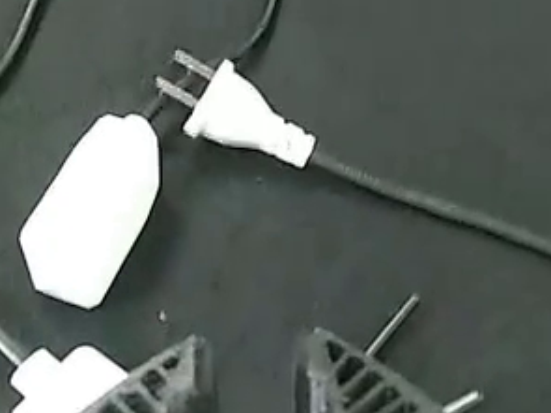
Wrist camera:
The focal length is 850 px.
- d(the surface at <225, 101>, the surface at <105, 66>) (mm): 42
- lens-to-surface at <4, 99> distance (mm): 260
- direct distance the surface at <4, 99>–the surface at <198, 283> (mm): 83
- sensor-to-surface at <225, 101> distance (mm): 258
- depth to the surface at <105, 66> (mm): 270
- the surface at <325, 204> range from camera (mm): 261
